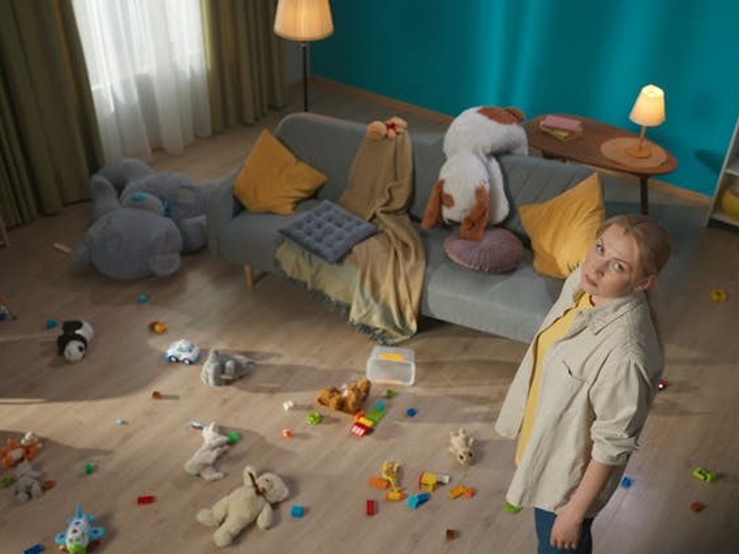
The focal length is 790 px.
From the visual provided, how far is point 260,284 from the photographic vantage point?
4.00 meters

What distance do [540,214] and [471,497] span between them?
133 cm

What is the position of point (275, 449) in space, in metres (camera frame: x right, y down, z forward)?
(-0.37, 0.68, 3.10)

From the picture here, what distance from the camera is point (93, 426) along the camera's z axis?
3175 mm

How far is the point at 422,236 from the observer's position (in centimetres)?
374

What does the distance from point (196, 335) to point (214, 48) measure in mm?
2370

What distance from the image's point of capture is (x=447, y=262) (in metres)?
3.54

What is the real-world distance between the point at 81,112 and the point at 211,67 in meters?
1.03

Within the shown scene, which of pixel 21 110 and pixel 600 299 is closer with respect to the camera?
pixel 600 299

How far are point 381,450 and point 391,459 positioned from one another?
0.06 m

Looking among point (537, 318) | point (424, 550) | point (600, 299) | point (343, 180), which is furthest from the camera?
point (343, 180)

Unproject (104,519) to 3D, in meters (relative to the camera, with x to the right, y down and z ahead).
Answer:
(-0.94, 0.86, 2.81)

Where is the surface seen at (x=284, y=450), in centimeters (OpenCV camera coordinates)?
(-33, 68, 310)

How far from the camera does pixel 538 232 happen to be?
11.6 ft

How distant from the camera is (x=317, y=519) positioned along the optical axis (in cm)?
283

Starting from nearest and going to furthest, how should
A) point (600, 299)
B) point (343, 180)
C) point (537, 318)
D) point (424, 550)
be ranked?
point (600, 299), point (424, 550), point (537, 318), point (343, 180)

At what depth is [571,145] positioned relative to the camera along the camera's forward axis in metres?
4.38

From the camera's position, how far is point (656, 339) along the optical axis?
1807 millimetres

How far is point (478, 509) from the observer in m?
2.88

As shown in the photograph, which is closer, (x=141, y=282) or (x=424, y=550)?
(x=424, y=550)

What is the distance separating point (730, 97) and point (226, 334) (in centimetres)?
308

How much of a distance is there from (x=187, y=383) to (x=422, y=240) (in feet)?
4.10

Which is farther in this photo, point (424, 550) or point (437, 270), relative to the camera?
point (437, 270)
